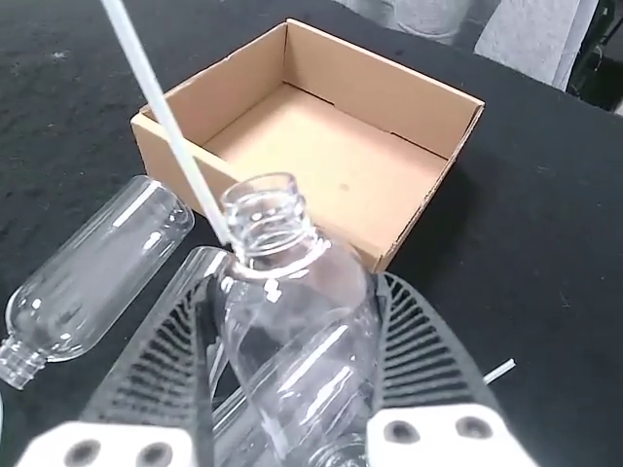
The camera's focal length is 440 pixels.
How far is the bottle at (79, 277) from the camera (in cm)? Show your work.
Actual span: about 4.1 cm
Opposite edges: (56, 254), (118, 316)
Span in pixels = sqrt((118 - 56)^2 + (316 - 254)^2) = 88 px
Depth = focal length * actual span / span in pixels = 440 * 4.1 / 88 = 20.5 cm
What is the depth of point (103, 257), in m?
0.212
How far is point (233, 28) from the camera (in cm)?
41.6
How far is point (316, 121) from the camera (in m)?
0.328
